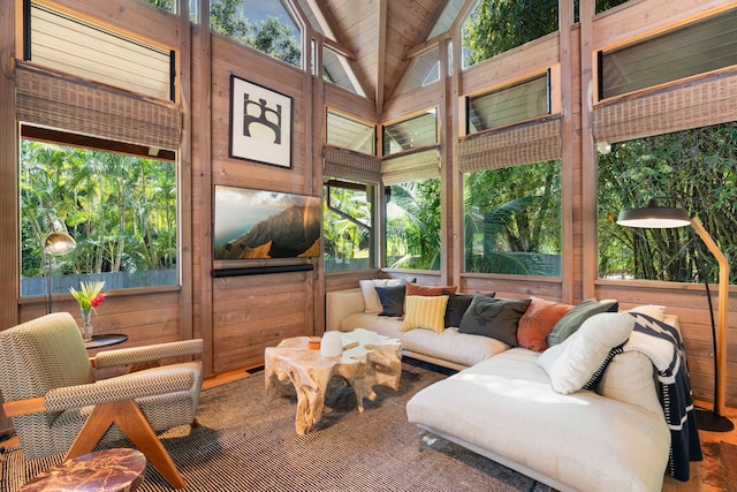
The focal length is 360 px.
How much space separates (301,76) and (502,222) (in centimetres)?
294

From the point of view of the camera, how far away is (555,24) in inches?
146

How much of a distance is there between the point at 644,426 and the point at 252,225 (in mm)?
3490

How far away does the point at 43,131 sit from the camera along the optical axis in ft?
9.02

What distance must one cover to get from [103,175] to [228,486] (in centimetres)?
264

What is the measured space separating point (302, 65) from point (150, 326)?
334cm

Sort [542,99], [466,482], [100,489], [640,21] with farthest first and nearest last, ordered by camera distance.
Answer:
[542,99] → [640,21] → [466,482] → [100,489]

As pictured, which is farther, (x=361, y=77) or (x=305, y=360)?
(x=361, y=77)

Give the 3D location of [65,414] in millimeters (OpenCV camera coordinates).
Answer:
(-1554, 861, 1843)

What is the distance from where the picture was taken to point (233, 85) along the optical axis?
12.2ft

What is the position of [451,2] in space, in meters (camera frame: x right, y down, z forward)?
(1.04, -3.02, 4.48)

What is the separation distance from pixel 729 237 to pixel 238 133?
4.49m

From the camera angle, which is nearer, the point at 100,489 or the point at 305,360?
the point at 100,489

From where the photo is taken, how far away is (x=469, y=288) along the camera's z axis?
14.1ft

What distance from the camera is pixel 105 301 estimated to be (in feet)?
9.67

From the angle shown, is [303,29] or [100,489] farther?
[303,29]

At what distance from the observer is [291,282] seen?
14.0ft

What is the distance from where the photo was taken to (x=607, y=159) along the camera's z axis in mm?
3402

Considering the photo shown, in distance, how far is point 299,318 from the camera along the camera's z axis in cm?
432

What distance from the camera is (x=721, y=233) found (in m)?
2.89

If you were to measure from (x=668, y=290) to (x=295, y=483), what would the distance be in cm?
327

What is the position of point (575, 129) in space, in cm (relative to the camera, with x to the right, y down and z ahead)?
(203, -114, 353)

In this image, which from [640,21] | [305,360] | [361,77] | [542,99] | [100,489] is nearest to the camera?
[100,489]
